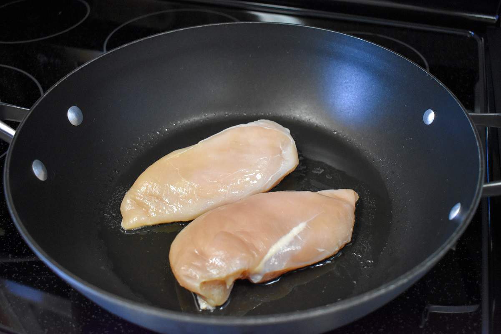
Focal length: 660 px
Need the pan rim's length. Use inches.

I'd say 11.1 in.

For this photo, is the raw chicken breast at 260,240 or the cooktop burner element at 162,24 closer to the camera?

That's the raw chicken breast.

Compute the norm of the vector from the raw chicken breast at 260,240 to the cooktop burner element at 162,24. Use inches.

It's about 13.7 in.

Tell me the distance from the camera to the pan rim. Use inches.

About 15.9 in from the camera.

